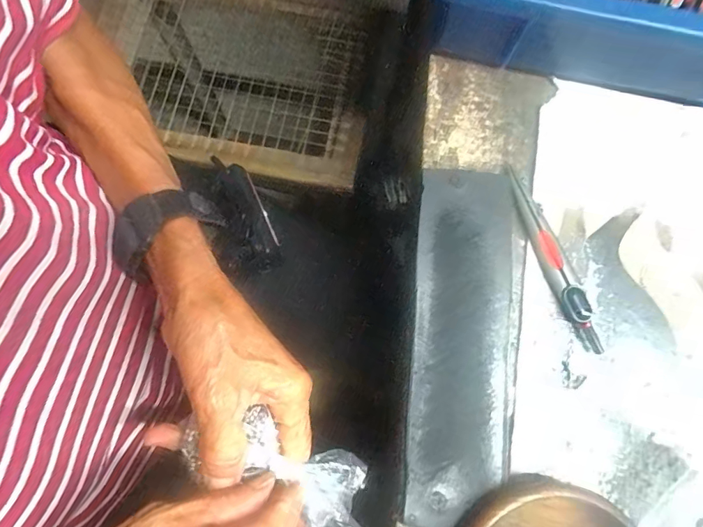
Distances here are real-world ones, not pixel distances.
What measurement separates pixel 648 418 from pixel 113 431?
0.330 m

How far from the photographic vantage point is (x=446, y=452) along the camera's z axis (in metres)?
0.254

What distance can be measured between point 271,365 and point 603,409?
0.675 ft

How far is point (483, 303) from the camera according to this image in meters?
0.274

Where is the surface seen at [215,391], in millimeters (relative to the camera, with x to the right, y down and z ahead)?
(-63, 59, 204)

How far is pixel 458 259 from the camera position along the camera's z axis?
0.910 ft

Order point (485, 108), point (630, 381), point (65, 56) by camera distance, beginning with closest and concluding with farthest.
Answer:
point (65, 56) → point (630, 381) → point (485, 108)

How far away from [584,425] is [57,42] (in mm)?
377

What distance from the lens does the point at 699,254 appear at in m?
0.296

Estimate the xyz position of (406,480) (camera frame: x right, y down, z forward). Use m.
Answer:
(0.031, 0.123, 0.251)

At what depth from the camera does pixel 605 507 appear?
0.785ft

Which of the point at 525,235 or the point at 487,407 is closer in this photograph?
the point at 487,407

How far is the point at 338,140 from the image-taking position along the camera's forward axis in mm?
495

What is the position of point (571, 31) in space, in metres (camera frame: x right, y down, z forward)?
(0.132, -0.139, 0.265)

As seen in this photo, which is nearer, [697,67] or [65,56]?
[65,56]

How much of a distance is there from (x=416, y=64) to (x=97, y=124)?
367 mm

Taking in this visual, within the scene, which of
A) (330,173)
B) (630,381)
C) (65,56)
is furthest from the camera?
(330,173)

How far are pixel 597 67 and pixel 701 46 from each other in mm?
57

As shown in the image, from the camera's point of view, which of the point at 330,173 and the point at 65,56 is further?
the point at 330,173

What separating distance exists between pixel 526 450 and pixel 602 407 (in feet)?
0.181

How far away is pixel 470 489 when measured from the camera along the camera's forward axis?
25.0cm

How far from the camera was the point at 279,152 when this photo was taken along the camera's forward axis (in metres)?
0.486

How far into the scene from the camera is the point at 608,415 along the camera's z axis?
0.894 feet
